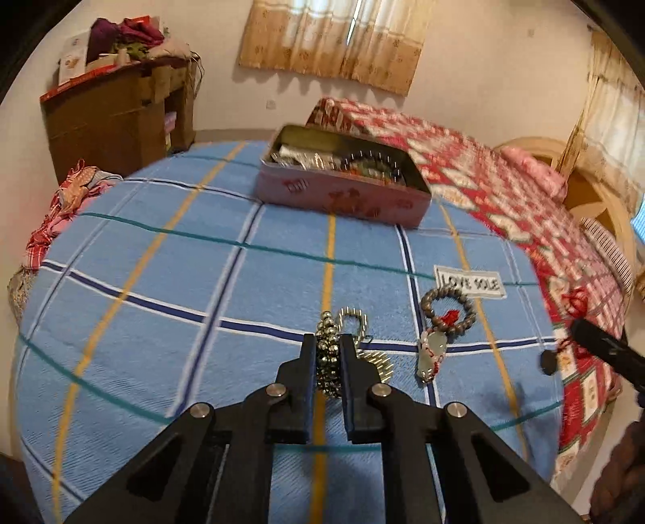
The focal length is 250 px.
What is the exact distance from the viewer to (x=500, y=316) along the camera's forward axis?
20.8 cm

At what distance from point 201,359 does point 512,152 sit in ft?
7.148

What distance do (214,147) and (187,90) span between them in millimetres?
1561

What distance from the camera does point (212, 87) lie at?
1.383 m

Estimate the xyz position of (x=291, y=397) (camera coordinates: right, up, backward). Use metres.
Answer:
(-0.011, -0.040, -0.075)

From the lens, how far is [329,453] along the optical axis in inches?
4.26

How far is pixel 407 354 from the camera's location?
16.8 centimetres

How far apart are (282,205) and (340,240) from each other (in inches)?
2.98

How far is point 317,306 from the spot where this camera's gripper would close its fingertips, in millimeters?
53

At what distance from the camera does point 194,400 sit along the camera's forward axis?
113 millimetres

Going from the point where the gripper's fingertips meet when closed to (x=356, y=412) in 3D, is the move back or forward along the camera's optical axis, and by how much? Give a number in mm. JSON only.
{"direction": "back", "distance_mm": 63}

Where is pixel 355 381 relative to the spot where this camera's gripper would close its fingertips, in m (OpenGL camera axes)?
(0.011, -0.002, 0.049)

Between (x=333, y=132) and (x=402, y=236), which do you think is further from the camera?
(x=333, y=132)

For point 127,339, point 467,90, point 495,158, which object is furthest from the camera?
point 467,90

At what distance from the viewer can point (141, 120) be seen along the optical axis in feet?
2.107

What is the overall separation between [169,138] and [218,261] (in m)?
1.677

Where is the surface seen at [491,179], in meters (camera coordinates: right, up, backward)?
(0.565, 0.333, -0.654)

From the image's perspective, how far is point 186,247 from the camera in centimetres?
18.8

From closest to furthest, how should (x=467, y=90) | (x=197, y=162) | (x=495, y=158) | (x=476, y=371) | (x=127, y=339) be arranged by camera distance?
1. (x=127, y=339)
2. (x=476, y=371)
3. (x=197, y=162)
4. (x=495, y=158)
5. (x=467, y=90)

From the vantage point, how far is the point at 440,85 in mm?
1666

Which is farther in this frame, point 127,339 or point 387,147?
point 387,147

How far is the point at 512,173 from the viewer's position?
1.054m

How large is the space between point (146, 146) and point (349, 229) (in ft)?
3.612

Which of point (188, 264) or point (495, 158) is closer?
point (188, 264)

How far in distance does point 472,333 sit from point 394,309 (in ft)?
0.262

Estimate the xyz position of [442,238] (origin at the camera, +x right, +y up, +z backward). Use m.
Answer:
(0.144, 0.049, -0.277)

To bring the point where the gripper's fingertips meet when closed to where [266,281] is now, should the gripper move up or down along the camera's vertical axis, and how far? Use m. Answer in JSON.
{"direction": "up", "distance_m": 0.032}
